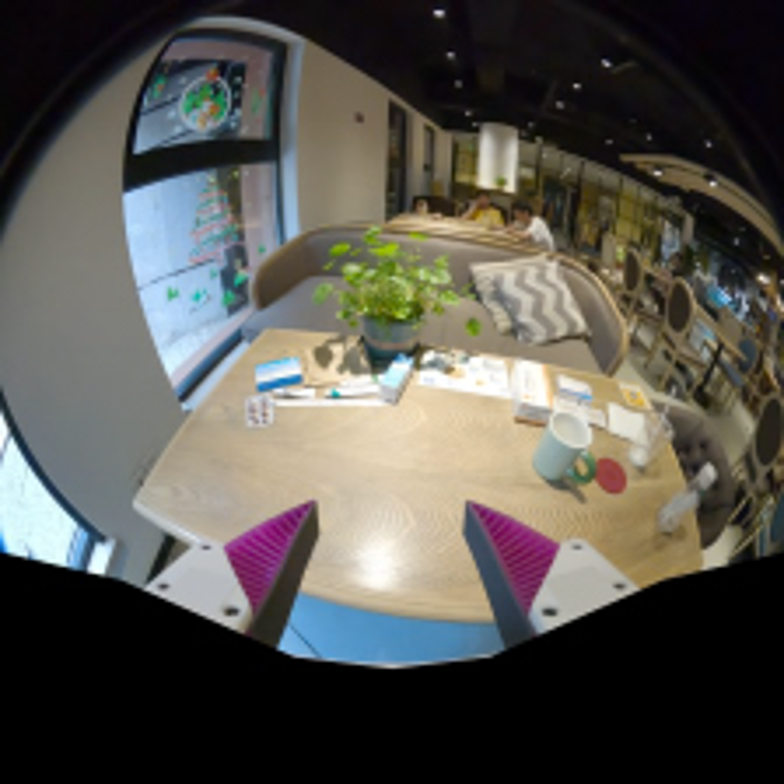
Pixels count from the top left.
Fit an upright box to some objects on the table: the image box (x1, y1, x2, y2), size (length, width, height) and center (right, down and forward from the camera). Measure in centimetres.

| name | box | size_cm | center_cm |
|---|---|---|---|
| light blue mug | [532, 413, 595, 483] | [12.0, 10.5, 9.7] | [30.3, 10.8, 46.2] |

